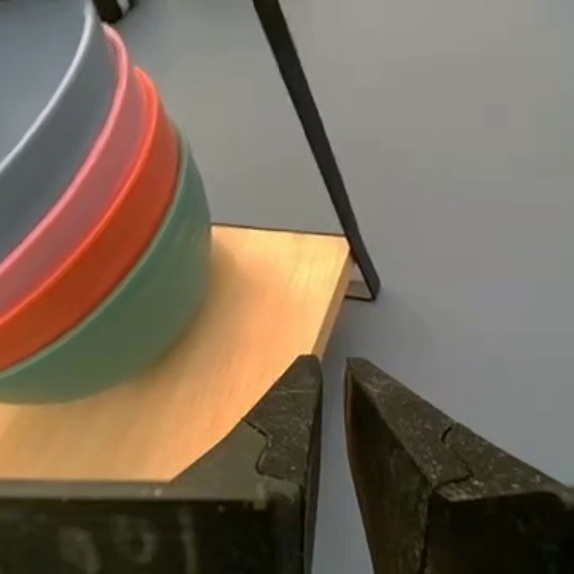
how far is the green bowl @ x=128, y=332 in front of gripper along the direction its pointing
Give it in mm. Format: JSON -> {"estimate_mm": 65}
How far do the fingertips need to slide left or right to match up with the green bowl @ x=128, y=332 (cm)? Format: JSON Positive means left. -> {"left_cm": 6.5}
